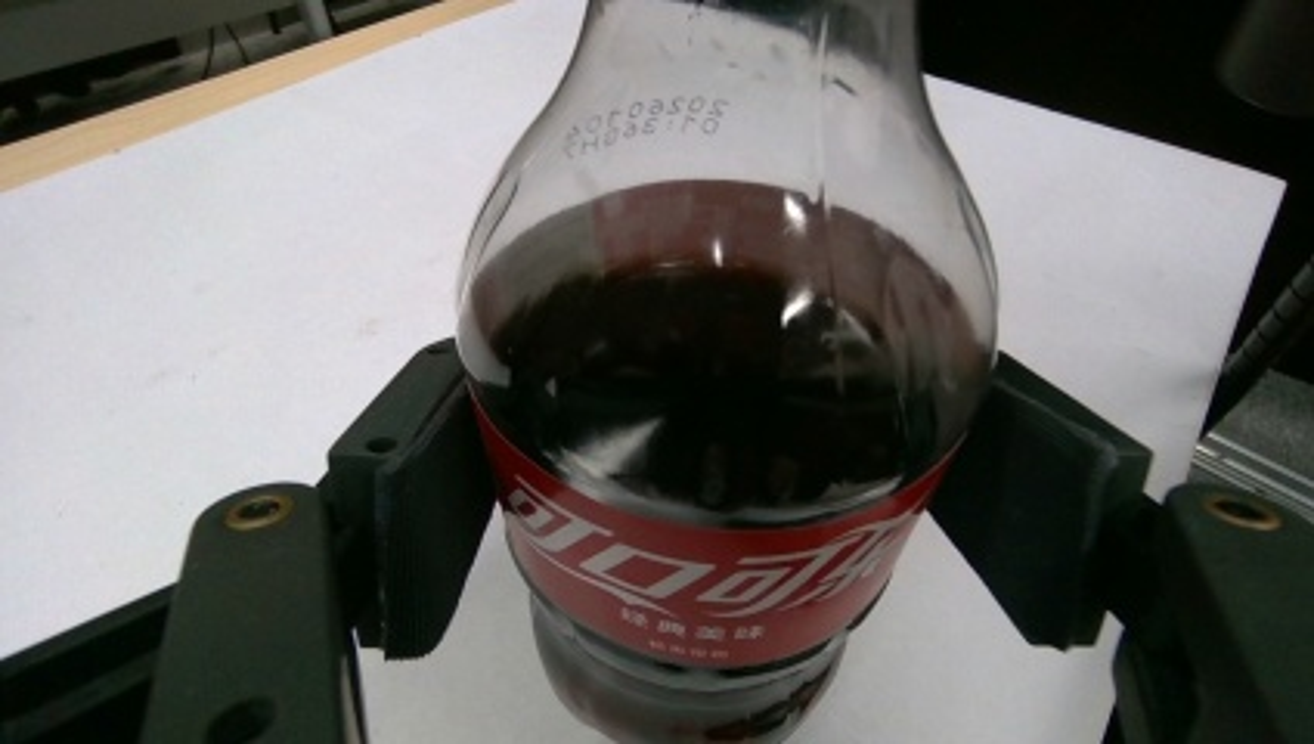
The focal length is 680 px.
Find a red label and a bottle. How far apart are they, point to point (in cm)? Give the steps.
Red label: at (705, 596), depth: about 7.4 cm
Bottle: at (726, 323), depth: about 6.7 cm
Gap in the image plane: about 3.0 cm
Depth gap = 7.4 - 6.7 = 0.7 cm
Straight-line distance = sqrt(gap in the image plane^2 + depth gap^2) = sqrt(3.0^2 + 0.7^2) = 3.1 cm
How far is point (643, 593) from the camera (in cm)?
7.6
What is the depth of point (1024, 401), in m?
0.09
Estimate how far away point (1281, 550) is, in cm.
6.3
